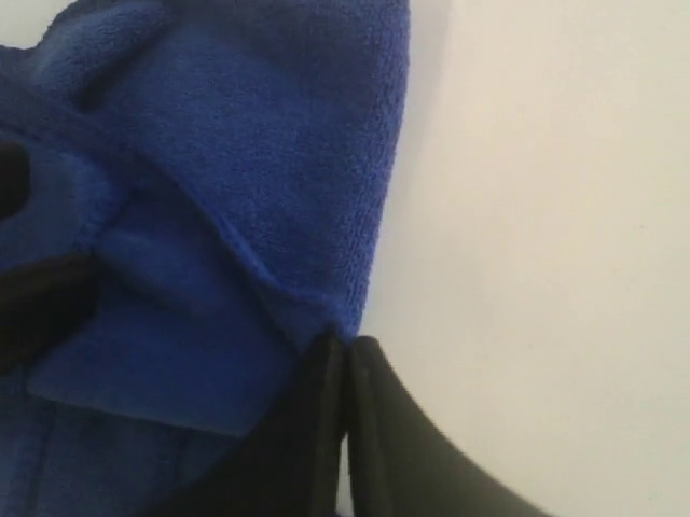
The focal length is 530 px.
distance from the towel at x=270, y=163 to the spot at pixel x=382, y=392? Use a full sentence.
A string stretched from the towel at x=270, y=163 to the spot at pixel x=382, y=392 would measure 9.3 centimeters.

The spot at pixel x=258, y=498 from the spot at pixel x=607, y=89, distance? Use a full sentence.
The spot at pixel x=258, y=498 and the spot at pixel x=607, y=89 sit about 12.4 centimeters from each other.

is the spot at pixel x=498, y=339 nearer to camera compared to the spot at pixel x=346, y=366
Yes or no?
no

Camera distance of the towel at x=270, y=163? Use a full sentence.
The towel at x=270, y=163 has a depth from the camera of 16.4 centimeters.

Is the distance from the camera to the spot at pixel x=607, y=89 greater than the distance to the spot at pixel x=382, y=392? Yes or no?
yes

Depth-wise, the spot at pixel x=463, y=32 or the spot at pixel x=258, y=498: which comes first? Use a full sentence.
Of the two, the spot at pixel x=463, y=32 and the spot at pixel x=258, y=498, the one nearest the camera is the spot at pixel x=258, y=498.

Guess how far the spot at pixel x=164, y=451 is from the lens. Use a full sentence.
From the viewpoint of this photo, the spot at pixel x=164, y=451 is 15.9 centimeters away.

